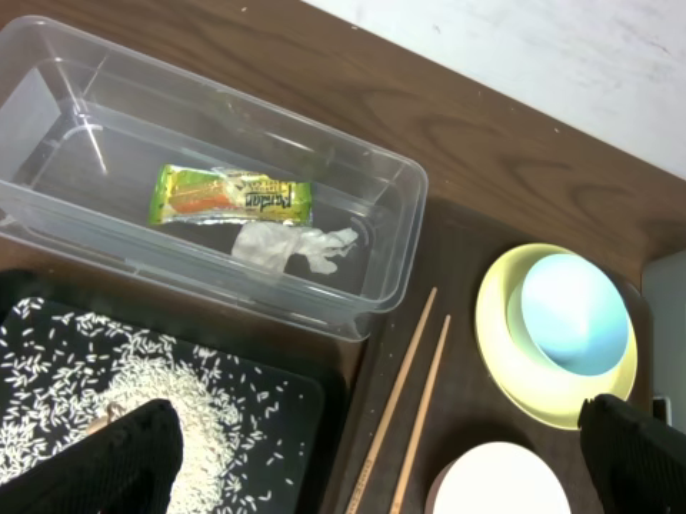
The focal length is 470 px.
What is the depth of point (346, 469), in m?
0.370
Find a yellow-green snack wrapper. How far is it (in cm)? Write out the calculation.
Position in the image: (220, 194)
Edge pixels: (153, 194), (310, 195)
Size in pixels = sqrt((310 - 153)**2 + (195 - 194)**2) = 157 px
Physical size ~ 13.3 cm
Depth = focal length * physical size / size in pixels = 470 * 13.3 / 157 = 39.8 cm
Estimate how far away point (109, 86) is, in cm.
37.7
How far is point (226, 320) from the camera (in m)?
0.386
